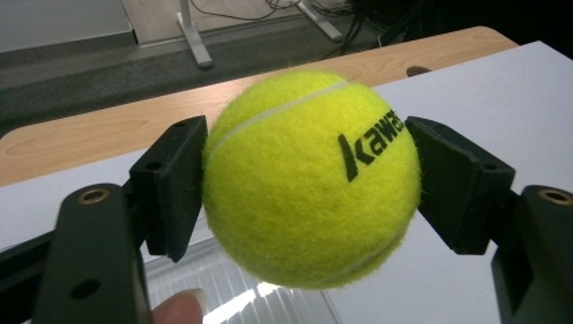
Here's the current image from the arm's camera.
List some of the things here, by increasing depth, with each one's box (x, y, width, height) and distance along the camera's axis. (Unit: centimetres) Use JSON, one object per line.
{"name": "clear plastic container", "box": [146, 219, 196, 105], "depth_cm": 22.1}
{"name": "white paper sheet", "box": [0, 42, 573, 282], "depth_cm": 39.9}

